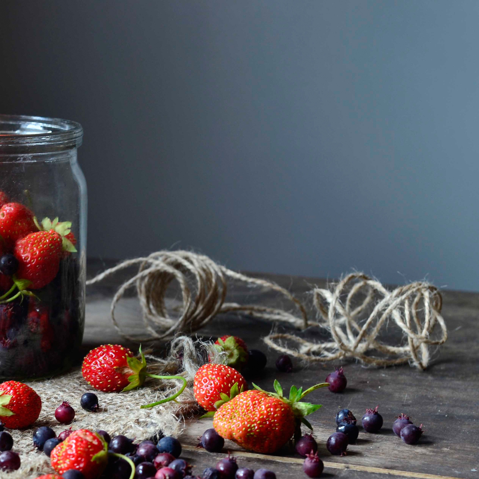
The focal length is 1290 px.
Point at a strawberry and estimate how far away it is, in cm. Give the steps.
Position in the image: (264, 417)
Edge pixels: (216, 430), (320, 405)
Size in the image = sqrt((320 - 216)^2 + (430 - 405)^2) = 107 px
True size ≈ 5.0 cm
Distance = focal length * true size / size in the image = 1290 * 5.0 / 107 = 60.3 cm
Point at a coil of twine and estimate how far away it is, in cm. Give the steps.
Position in the image: (332, 308)
Edge pixels: (88, 282), (447, 332)
Size in the image = sqrt((447 - 88)^2 + (332 - 282)^2) = 362 px
True size ≈ 22.3 cm
Distance = focal length * true size / size in the image = 1290 * 22.3 / 362 = 79.5 cm
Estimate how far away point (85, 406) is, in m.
0.661
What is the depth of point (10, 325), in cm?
68.6
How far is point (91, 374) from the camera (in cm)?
68.8
